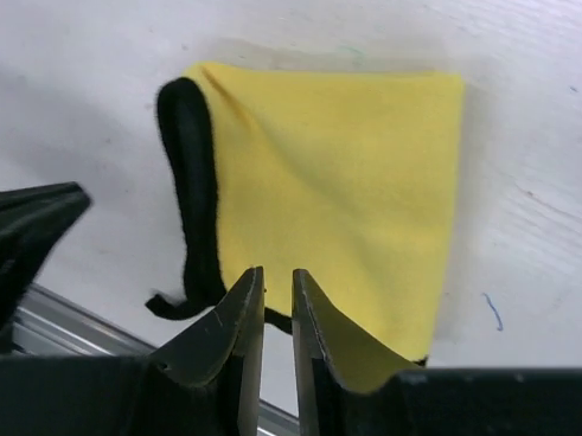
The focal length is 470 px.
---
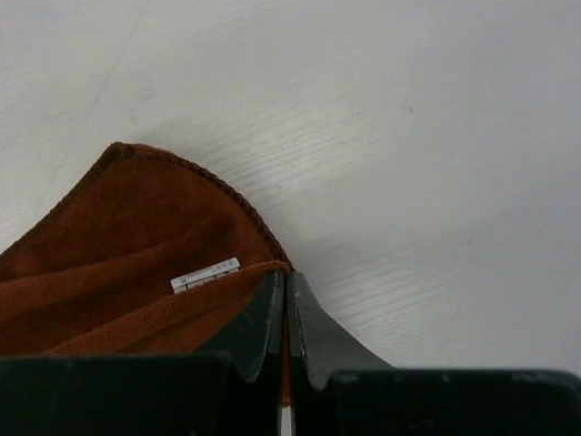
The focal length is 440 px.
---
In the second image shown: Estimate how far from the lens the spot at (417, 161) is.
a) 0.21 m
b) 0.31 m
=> a)
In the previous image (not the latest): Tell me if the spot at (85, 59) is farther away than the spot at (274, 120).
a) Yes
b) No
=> a)
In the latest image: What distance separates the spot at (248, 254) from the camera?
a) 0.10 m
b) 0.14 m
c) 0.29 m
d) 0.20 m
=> d)
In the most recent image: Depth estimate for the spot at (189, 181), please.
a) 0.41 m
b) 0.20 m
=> b)
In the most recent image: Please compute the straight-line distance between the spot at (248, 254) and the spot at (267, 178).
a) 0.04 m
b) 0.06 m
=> a)
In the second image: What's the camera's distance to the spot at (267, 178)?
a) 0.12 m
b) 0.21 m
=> b)
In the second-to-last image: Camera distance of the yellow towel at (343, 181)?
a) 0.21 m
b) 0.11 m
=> a)
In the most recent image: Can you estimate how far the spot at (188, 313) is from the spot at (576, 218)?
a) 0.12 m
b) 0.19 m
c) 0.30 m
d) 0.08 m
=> b)
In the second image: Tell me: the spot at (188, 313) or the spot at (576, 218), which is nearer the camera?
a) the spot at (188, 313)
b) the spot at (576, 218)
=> a)
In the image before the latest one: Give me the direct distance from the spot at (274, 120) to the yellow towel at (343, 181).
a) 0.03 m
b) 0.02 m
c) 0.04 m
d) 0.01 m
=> c)
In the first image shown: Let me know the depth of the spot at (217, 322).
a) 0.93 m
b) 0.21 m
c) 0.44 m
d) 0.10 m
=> d)
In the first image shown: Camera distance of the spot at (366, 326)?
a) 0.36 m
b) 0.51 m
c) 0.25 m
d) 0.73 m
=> c)
